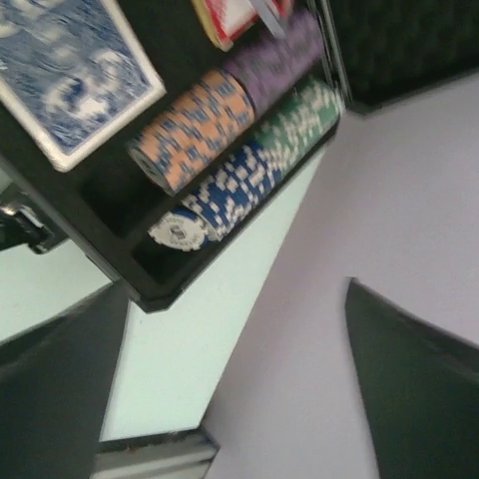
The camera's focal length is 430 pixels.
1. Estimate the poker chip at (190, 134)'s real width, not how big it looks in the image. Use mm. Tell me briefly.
Approximately 36 mm.
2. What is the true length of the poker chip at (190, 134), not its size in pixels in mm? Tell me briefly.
Approximately 72 mm.
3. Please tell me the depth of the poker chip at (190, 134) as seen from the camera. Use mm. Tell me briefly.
That's 231 mm.
